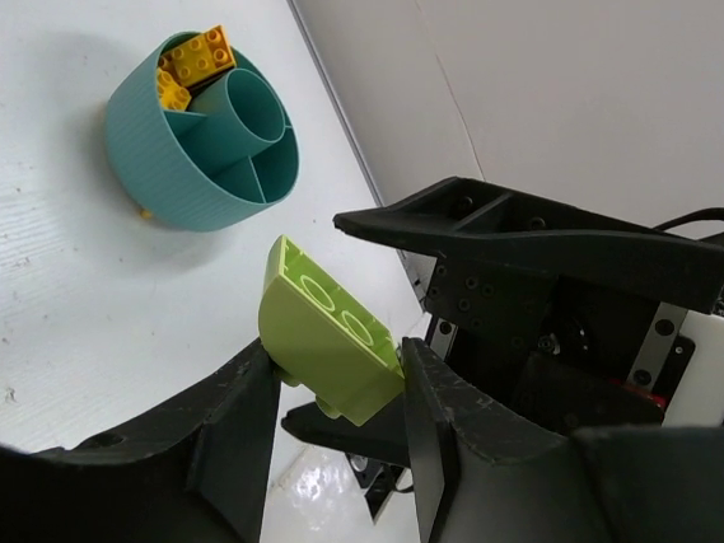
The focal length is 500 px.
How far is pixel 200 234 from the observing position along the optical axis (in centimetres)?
46.3

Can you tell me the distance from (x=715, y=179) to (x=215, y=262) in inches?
24.90

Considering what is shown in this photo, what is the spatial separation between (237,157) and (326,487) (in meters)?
0.333

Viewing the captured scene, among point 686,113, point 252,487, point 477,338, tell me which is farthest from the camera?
point 686,113

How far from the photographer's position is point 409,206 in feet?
0.588

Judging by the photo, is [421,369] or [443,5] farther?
[443,5]

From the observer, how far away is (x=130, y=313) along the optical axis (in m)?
0.383

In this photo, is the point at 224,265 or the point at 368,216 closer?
the point at 368,216

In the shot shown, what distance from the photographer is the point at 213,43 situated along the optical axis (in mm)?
385

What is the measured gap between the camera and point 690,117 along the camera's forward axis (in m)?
0.639

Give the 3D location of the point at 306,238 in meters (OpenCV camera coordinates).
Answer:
(-0.067, -0.039, 0.598)

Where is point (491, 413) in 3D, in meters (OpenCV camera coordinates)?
(0.022, 0.025, 0.085)

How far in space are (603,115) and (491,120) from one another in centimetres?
15.0

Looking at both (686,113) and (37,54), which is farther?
(686,113)

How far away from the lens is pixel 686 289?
0.156m

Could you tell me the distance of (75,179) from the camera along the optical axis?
0.379m

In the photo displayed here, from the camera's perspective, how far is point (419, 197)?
18.4cm

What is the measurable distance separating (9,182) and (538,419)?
0.364 m

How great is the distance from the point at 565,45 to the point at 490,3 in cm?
11.9

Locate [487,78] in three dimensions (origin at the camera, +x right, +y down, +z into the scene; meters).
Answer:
(0.182, -0.279, 0.728)

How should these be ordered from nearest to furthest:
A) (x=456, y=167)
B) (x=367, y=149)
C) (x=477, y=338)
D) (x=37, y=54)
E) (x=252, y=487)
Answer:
1. (x=252, y=487)
2. (x=477, y=338)
3. (x=37, y=54)
4. (x=456, y=167)
5. (x=367, y=149)

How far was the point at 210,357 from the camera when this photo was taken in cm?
43.2

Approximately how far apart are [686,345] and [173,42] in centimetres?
38.6
